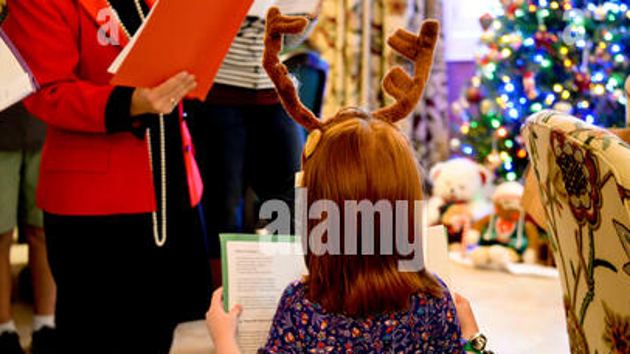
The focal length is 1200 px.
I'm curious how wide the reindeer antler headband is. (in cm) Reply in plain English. 23 centimetres wide.
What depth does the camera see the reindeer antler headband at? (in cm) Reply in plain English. 174 centimetres, roughly.
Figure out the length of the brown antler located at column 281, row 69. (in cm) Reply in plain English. It measures roughly 18 centimetres.
